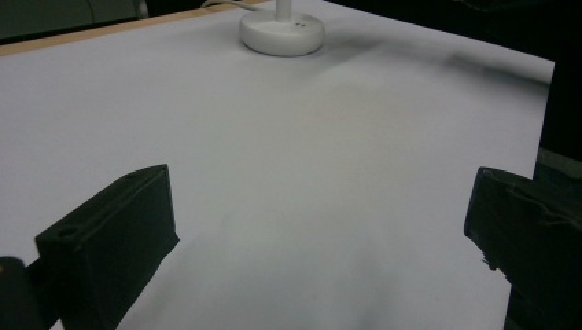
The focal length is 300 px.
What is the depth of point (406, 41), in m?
0.47
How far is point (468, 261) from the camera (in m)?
0.18
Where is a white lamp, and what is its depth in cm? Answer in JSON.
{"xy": [282, 32], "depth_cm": 37.5}
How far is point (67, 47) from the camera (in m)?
0.36
